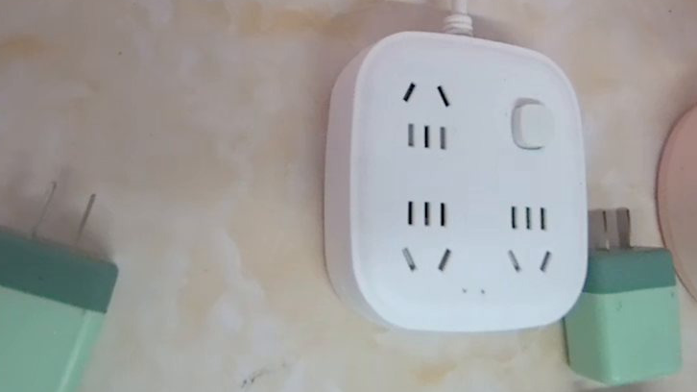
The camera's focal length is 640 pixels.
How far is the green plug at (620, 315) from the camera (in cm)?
25.5
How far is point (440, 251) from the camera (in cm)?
22.0
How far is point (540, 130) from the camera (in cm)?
24.1
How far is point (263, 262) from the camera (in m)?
0.228
